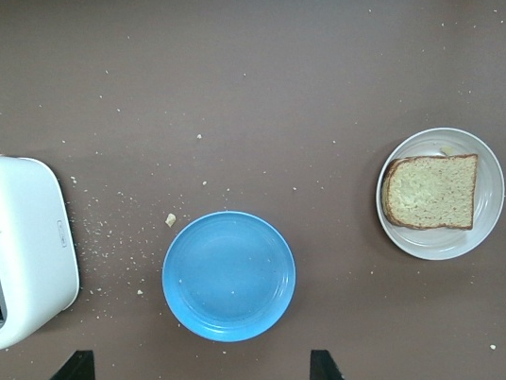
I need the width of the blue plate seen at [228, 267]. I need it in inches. 7.7 in
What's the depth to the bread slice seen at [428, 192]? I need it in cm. 54.3 cm
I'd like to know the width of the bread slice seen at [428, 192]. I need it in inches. 5.6 in
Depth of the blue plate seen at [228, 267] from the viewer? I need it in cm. 55.9 cm
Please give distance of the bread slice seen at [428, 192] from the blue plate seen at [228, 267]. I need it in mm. 319 mm
